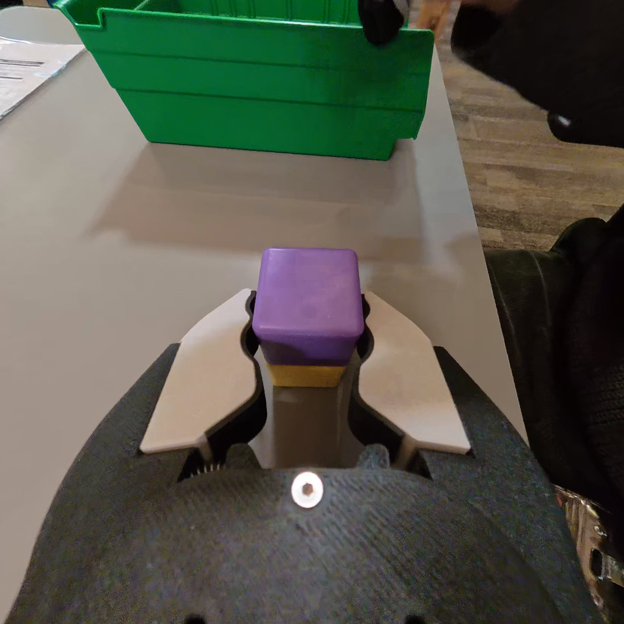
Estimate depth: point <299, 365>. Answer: Looks like 0.125 metres.
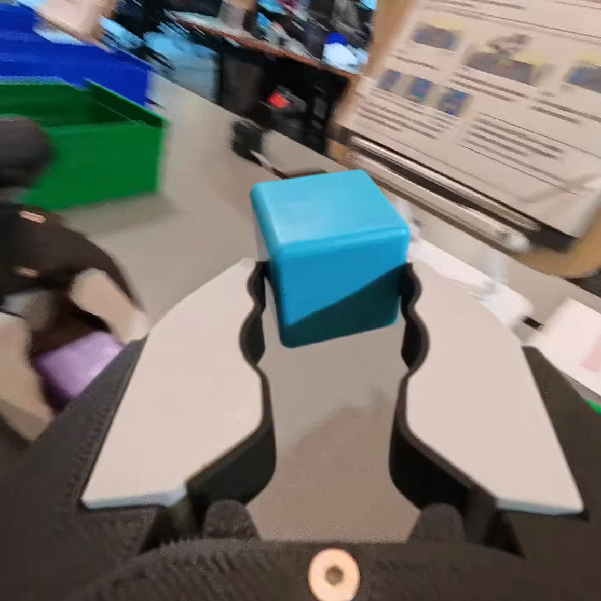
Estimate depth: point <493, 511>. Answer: Looks like 0.062 metres.
